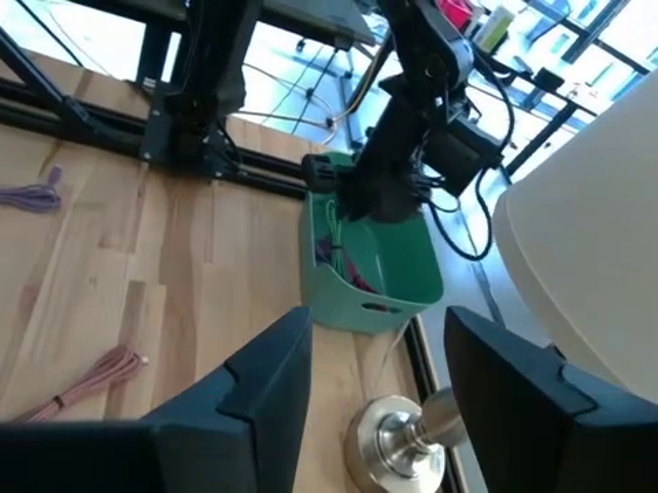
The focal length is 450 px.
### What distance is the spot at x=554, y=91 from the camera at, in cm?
About 255.4 cm

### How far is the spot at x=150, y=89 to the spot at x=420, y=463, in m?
About 0.732 m

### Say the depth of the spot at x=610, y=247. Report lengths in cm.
About 24.0 cm

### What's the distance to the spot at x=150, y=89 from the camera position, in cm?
About 78.8 cm

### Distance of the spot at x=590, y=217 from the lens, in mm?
About 254 mm

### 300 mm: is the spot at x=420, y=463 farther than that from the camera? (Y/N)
Y

